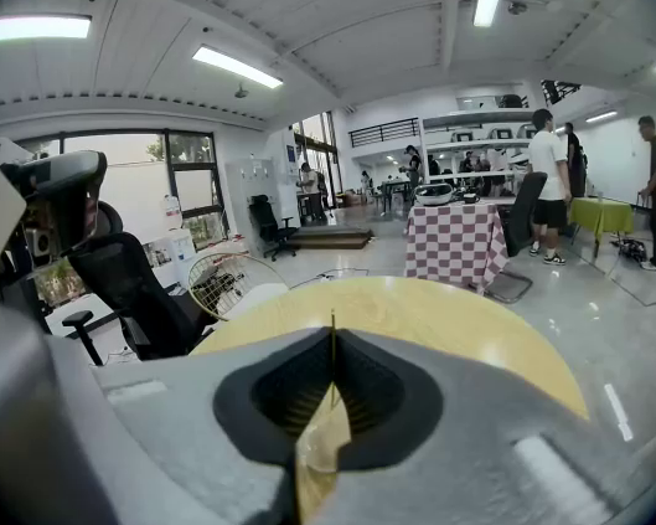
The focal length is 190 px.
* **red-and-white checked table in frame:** True
